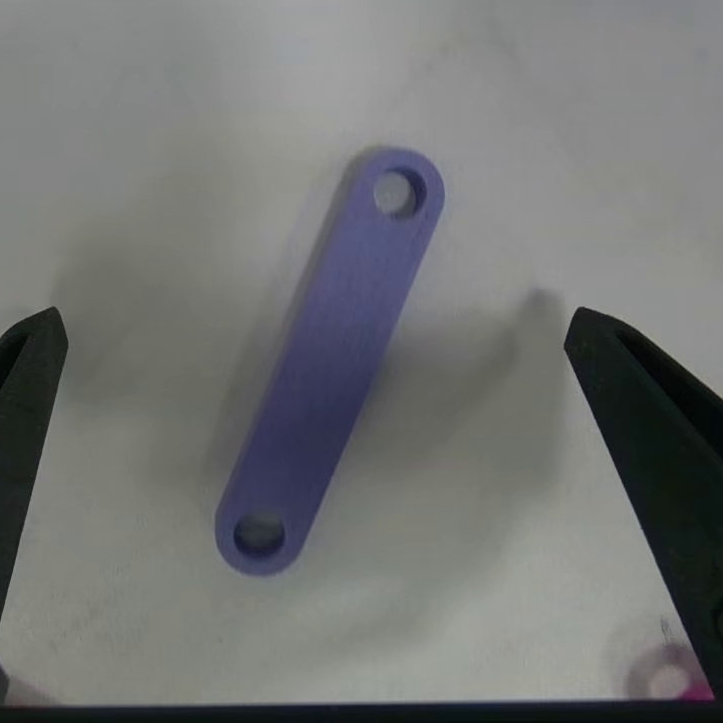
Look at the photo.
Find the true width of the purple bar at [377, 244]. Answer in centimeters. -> Roughly 1.8 cm
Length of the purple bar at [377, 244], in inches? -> Roughly 3.5 in
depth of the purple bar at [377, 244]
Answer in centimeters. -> Roughly 12.5 cm
